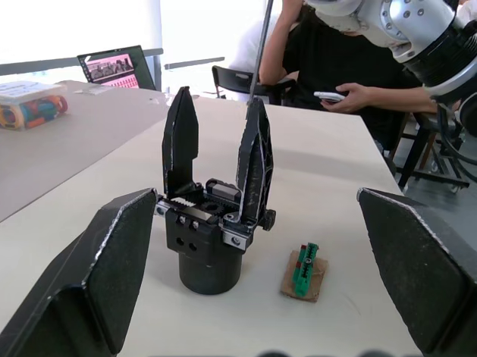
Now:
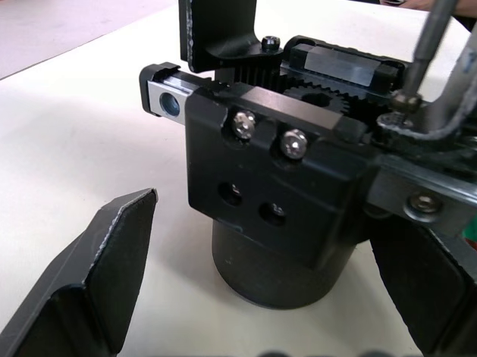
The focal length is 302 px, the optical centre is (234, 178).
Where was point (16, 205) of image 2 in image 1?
hidden
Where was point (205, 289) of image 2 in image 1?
[177, 290]
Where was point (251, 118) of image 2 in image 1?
[184, 218]
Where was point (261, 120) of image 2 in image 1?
[187, 218]
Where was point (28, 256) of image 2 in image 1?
hidden
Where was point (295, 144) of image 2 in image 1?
[195, 225]
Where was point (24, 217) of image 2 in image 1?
hidden
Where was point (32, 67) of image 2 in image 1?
[74, 175]
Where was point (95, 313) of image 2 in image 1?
on the gripper
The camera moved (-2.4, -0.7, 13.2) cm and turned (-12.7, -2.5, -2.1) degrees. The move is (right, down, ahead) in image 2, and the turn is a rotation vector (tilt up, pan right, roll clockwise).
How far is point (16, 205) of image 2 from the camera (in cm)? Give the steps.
Match in image 1: hidden, so can't triangulate
Estimated depth ~ 12.1 cm
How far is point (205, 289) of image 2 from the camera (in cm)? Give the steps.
Match in image 1: (177, 290)
Lens distortion: small
Without the rotation = (177, 290) rotated by (12.7, 2.5, 2.1) degrees = (191, 216)
Parallax in y = 216 - 289 = -73 px
Pixels from centre = 216 - 178 = 38 px
Depth = (focal length * move down - pixels from centre * move ahead) / parallax = (302 * (-0.7) - 38 * 13.2) / (-73) = (-211.4 - 501.6) / (-73) = -713 / (-73) = 9.8 cm
